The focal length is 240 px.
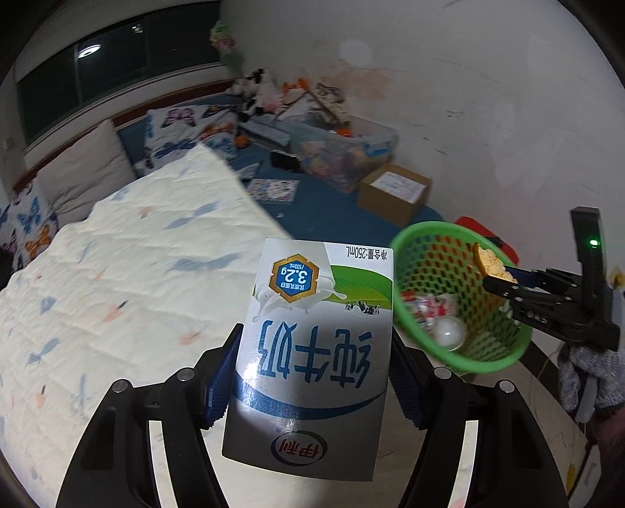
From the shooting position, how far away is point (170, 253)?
0.885 feet

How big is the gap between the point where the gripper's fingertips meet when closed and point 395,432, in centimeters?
11.7

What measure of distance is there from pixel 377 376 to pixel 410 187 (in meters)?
0.941

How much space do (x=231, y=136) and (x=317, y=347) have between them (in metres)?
1.499

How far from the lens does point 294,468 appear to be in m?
0.066

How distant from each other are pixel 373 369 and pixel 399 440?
0.122m

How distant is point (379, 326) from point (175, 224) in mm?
323

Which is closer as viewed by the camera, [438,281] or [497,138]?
[438,281]

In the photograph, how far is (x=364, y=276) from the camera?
0.106 m

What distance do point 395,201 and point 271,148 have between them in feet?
2.722

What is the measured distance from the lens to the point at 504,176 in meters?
0.600

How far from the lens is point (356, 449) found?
69 mm

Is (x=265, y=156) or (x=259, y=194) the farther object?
(x=265, y=156)

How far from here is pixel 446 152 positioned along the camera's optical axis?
74.6cm

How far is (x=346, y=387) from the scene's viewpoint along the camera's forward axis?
0.268 ft

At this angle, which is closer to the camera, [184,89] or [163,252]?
[163,252]

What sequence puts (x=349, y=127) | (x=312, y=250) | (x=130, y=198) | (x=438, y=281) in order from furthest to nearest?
(x=349, y=127) > (x=438, y=281) > (x=130, y=198) > (x=312, y=250)

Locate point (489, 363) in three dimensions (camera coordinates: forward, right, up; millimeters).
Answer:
(211, 211, -115)

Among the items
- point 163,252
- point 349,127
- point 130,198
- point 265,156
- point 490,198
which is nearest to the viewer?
point 163,252

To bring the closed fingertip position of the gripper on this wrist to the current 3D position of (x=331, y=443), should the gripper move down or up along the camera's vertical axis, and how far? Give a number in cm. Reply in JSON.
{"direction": "down", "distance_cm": 3.0}

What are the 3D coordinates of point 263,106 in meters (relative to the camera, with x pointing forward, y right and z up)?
(1.197, -0.292, 0.959)

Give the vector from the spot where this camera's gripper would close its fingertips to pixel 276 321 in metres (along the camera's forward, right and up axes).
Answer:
(-0.033, -0.014, 0.012)

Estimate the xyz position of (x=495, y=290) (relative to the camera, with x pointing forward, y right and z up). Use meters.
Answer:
(0.203, 0.196, -0.027)

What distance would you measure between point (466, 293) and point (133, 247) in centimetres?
59.9

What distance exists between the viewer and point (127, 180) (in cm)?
101.5

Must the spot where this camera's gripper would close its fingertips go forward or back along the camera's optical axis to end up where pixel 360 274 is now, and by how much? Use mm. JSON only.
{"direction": "back", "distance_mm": 24}

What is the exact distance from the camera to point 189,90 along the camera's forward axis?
1231 mm
